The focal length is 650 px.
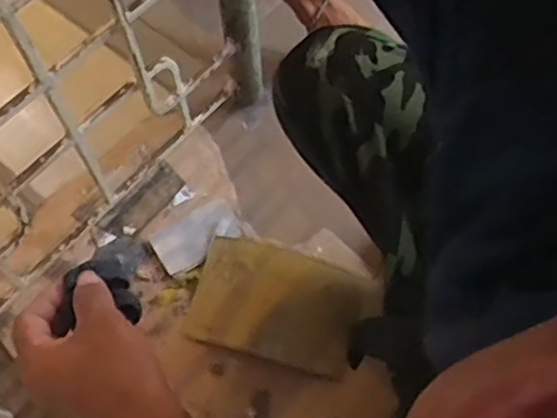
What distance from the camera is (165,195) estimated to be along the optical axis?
965mm

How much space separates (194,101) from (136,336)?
27.21 inches

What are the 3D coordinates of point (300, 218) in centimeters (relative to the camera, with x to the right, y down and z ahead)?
(3.3, 1.4, 97.5)

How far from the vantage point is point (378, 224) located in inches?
23.26

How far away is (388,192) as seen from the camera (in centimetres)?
57.8

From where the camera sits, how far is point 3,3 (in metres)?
0.582

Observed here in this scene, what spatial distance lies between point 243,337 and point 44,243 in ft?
1.120

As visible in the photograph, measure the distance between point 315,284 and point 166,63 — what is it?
338 mm

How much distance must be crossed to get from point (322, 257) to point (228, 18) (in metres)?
0.352

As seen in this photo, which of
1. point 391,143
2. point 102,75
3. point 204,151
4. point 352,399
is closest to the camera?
point 391,143

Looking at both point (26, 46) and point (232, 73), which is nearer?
point (26, 46)

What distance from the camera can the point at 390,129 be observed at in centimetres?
56.8

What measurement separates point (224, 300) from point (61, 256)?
9.70 inches

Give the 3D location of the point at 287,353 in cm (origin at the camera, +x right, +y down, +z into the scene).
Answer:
(1.1, 18.5, 83.6)

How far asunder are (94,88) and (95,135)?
0.182 metres

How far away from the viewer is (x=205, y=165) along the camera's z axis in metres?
1.006

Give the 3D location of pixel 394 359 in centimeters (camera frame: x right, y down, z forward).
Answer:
(10.2, 13.2, 56.8)

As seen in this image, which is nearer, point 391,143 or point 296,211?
point 391,143

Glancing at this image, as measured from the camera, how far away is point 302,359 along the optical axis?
83.7 centimetres

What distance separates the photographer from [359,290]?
0.859 m

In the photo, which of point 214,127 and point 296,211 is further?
point 214,127

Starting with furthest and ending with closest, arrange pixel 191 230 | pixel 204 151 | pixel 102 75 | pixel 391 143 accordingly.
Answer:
pixel 102 75
pixel 204 151
pixel 191 230
pixel 391 143

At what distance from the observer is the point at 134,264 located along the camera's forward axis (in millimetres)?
907
